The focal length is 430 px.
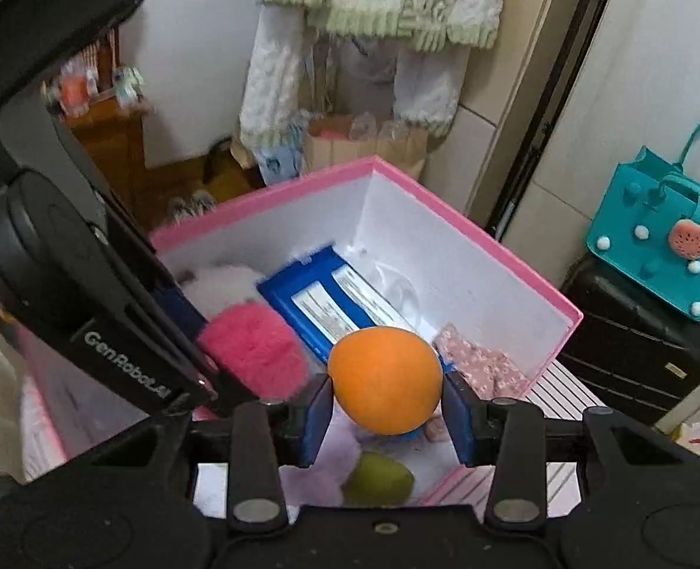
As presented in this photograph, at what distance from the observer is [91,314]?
0.10 metres

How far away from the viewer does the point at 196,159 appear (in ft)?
5.01

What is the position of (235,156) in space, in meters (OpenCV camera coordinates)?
(-0.401, -0.440, 1.444)

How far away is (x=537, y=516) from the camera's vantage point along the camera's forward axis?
2.04 inches

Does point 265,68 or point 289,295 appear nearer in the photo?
point 289,295

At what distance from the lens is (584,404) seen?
35.1 centimetres

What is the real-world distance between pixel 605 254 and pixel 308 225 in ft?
2.14

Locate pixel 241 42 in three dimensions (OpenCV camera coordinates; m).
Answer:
(-0.381, -0.815, 1.304)

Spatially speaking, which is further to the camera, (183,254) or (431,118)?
(431,118)

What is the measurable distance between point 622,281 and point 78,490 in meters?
0.87

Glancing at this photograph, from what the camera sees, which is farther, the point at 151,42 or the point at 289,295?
the point at 151,42

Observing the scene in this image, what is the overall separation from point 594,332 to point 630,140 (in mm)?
417

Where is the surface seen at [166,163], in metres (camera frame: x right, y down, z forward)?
(-0.669, -0.434, 1.453)

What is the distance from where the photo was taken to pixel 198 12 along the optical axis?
1.14 metres

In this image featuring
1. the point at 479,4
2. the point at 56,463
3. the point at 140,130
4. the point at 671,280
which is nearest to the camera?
the point at 56,463

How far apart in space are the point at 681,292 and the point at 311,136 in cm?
89.8

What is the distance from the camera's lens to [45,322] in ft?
0.29

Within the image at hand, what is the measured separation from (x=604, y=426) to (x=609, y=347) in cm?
81.9

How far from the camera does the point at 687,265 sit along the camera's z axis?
2.046ft

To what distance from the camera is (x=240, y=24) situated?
1.25m

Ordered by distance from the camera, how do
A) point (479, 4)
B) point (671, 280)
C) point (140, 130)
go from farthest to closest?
point (140, 130), point (479, 4), point (671, 280)

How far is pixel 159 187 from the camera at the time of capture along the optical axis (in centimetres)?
145.6

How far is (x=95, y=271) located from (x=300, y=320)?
0.542 feet
